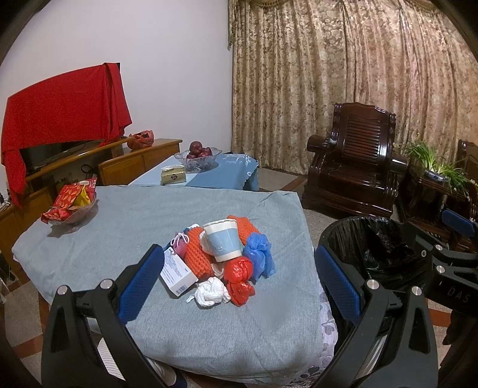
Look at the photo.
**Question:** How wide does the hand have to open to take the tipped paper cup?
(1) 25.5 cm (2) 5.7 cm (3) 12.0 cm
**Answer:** (2)

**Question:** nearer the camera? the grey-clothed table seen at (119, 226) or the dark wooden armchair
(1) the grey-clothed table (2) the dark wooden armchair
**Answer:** (1)

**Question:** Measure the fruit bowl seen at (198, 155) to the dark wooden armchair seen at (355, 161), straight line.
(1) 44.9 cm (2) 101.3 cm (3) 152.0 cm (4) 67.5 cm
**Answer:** (3)

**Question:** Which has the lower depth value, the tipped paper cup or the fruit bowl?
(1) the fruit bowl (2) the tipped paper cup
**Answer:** (2)

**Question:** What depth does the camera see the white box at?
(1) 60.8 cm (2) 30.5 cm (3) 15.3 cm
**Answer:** (2)

